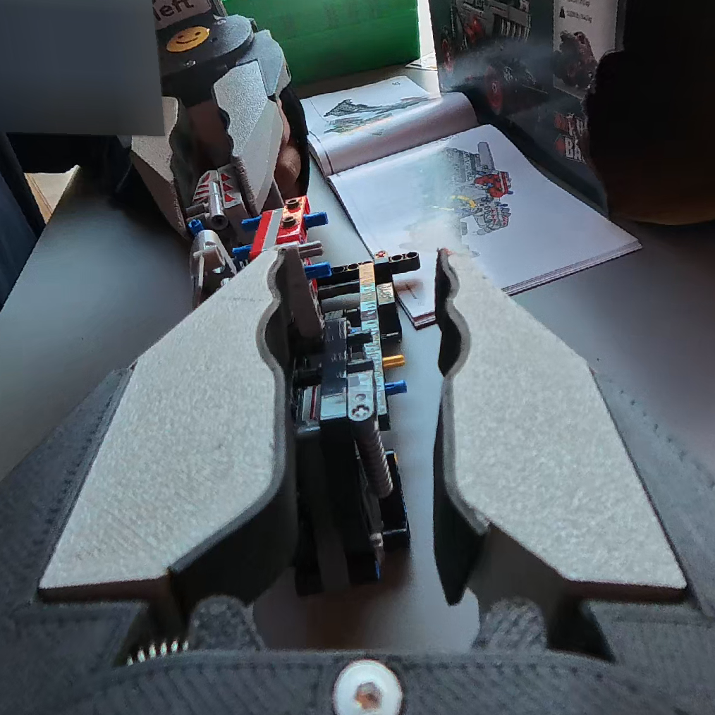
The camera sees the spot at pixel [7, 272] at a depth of 420 millimeters.
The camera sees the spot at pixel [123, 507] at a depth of 73 millimeters.
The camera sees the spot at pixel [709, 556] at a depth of 68 millimeters.
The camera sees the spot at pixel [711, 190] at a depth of 298 millimeters.
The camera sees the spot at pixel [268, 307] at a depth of 109 millimeters.
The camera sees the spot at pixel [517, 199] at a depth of 346 millimeters.
